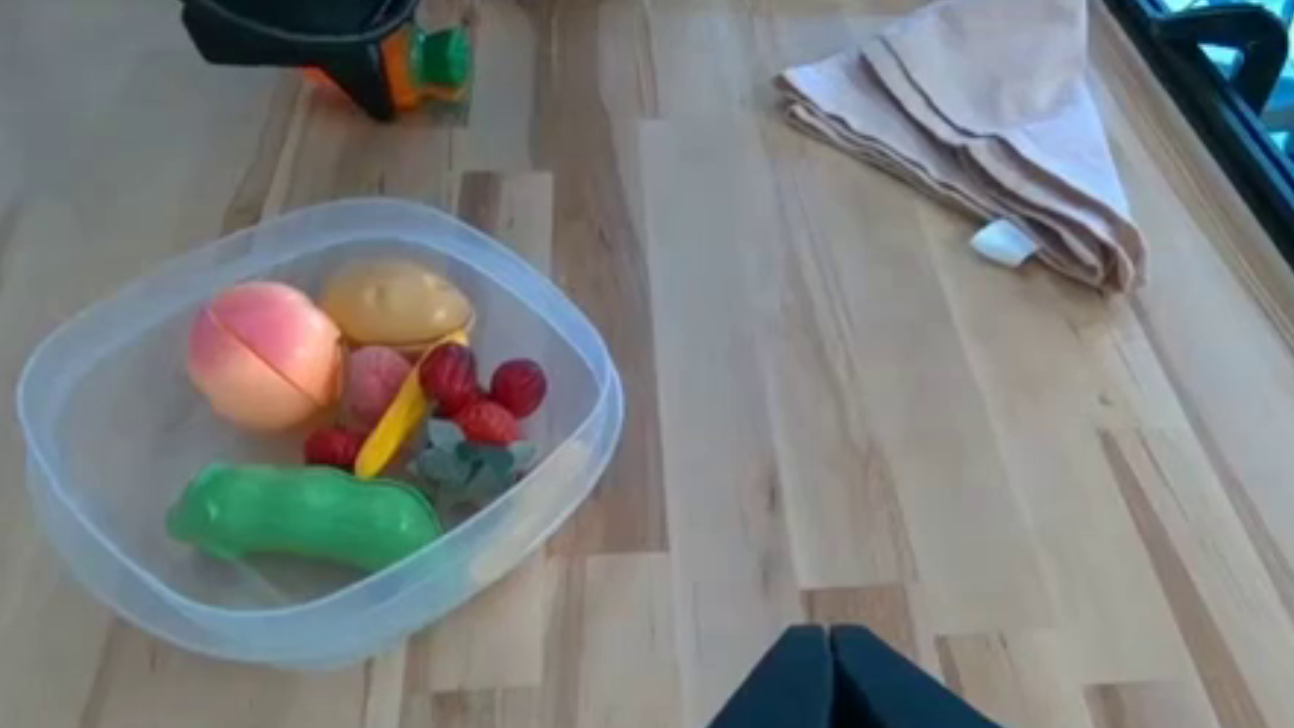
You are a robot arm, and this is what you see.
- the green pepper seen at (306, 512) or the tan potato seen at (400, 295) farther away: tan potato
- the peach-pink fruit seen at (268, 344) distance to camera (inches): 12.4
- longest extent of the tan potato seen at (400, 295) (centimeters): 5.4
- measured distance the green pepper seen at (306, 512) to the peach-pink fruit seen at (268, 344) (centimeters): 6.3
